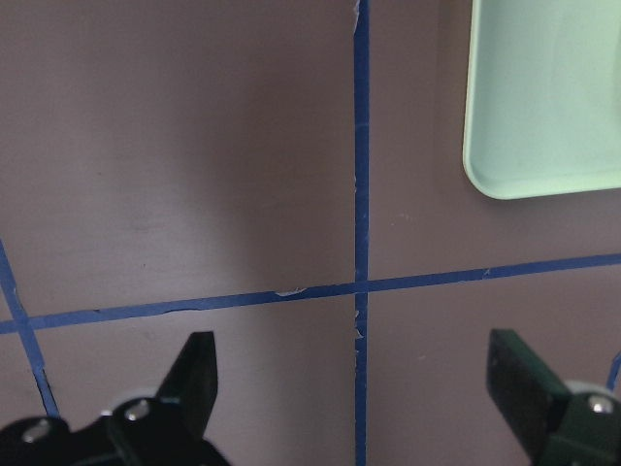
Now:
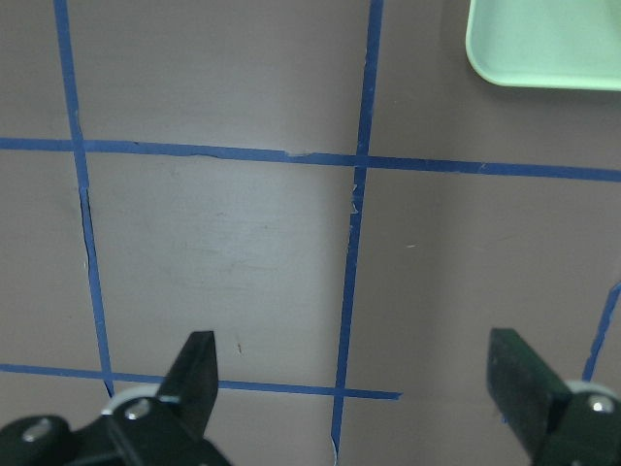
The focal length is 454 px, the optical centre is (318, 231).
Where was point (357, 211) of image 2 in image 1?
[362, 335]
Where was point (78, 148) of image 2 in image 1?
[23, 327]
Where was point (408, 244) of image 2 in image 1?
[416, 356]
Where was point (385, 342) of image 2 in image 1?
[401, 449]
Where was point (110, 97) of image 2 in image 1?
[55, 267]
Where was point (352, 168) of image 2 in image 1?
[352, 295]
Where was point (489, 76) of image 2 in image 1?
[489, 190]
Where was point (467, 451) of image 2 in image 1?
out of view
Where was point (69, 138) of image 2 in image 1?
[10, 318]
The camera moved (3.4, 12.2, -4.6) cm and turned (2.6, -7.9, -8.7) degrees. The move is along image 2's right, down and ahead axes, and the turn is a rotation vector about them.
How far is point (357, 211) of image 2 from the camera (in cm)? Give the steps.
Same point in image 1: (362, 335)
Lens distortion: small
Corrected for the turn = (362, 335) rotated by (-2.6, 7.9, 8.7) degrees = (409, 370)
Shift in y = 370 − 211 = 159 px
Pixels from centre = 370 − 231 = 139 px
Depth = (focal length × move down − pixels from centre × move ahead) / shift = (454 × 12.2 − 139 × (-4.6)) / 159 = (5538.8 − (-639.4)) / 159 = 6178.2 / 159 = 38.9 cm
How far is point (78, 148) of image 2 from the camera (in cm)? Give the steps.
Same point in image 1: (23, 327)
Lens distortion: small
Corrected for the turn = (23, 327) rotated by (-2.6, 7.9, 8.7) degrees = (92, 302)
Shift in y = 302 − 148 = 154 px
Pixels from centre = 302 − 231 = 71 px
Depth = (focal length × move down − pixels from centre × move ahead) / shift = (454 × 12.2 − 71 × (-4.6)) / 154 = (5538.8 − (-326.6)) / 154 = 5865.4 / 154 = 38.1 cm
